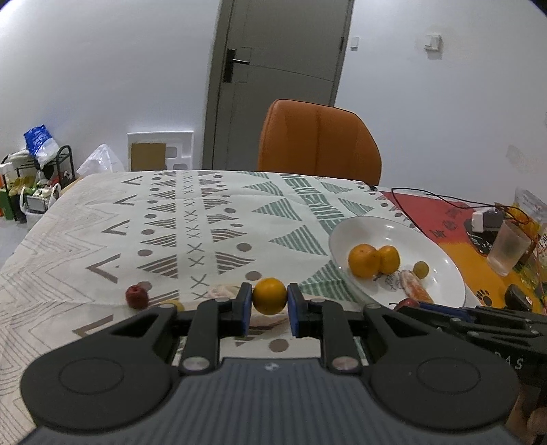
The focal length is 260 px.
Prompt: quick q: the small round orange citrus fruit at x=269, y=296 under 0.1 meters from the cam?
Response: no

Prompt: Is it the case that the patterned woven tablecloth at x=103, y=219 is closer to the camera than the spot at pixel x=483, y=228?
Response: yes

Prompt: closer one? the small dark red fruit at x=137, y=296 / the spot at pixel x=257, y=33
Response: the small dark red fruit at x=137, y=296

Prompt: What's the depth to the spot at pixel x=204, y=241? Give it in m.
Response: 0.315 meters

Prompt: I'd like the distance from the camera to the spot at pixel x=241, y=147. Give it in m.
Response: 1.701 meters

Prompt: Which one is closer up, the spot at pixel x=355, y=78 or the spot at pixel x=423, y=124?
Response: the spot at pixel x=423, y=124

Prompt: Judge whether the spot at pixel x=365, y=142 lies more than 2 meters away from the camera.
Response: no

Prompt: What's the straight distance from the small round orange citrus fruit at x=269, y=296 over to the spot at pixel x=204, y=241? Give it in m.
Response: 0.201 meters

